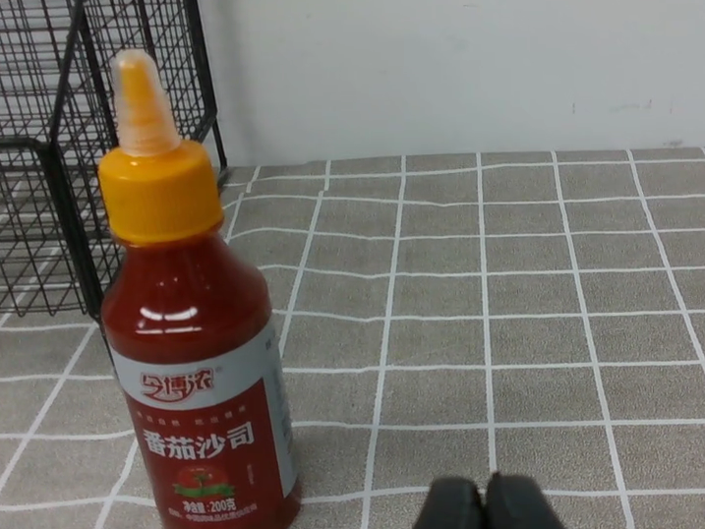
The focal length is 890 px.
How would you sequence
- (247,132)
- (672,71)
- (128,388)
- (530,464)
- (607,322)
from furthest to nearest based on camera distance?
(247,132), (672,71), (607,322), (530,464), (128,388)

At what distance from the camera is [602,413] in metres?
0.37

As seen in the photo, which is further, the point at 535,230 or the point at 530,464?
the point at 535,230

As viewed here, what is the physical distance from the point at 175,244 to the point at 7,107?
0.38 m

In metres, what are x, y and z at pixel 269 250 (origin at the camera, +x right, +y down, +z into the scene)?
(-0.046, -0.008, 0.511)

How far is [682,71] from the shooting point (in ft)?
1.81

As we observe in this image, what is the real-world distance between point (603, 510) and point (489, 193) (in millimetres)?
262

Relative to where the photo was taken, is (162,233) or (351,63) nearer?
(162,233)

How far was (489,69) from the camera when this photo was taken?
1.850 ft

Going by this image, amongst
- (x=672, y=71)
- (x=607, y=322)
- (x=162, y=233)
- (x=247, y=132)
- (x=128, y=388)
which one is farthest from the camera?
(x=247, y=132)

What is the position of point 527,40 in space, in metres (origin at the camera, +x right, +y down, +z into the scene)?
(0.108, -0.138, 0.551)

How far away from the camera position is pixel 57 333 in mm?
459

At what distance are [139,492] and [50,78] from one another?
0.33 m

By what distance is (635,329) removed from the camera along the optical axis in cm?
42.1

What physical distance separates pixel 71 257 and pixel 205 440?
137 millimetres

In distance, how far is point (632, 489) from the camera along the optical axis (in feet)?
1.10

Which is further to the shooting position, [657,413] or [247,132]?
[247,132]

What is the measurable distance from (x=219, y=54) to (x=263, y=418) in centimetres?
32.8

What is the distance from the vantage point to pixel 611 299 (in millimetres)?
445

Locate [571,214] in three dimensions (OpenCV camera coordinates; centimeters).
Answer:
(13.0, -3.0, 52.0)

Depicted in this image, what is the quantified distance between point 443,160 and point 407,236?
0.10 m

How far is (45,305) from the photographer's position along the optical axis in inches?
18.95

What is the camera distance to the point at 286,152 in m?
0.61
